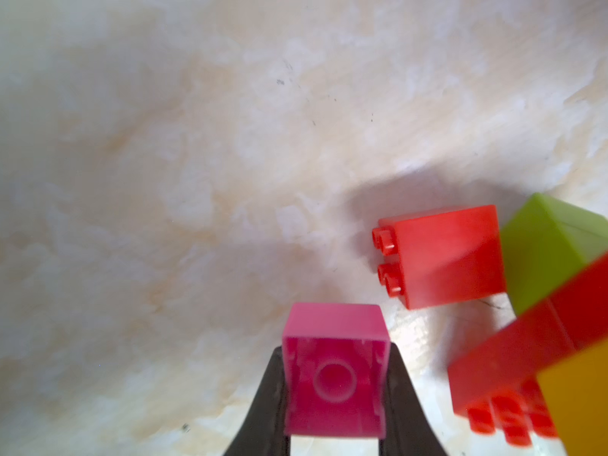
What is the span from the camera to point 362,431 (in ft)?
0.255

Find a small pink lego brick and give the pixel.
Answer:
(335,371)

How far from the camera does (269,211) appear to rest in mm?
128

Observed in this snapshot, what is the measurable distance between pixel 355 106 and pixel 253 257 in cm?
8.6

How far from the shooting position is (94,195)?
136mm

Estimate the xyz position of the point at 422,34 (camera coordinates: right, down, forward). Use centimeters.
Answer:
(5.8, -8.9, 11.6)

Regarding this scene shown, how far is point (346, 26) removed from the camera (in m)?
0.120

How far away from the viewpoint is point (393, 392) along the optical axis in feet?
0.236

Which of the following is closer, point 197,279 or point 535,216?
point 535,216

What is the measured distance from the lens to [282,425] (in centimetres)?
7.6

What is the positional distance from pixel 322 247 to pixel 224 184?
56mm

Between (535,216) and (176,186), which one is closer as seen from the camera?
(535,216)

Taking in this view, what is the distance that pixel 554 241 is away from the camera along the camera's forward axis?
0.083 metres

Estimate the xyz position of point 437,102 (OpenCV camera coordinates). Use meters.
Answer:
(0.066, -0.058, 0.118)

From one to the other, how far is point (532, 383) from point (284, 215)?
11.2 cm

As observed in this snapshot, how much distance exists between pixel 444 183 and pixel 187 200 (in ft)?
0.417

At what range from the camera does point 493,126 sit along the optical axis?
116 mm
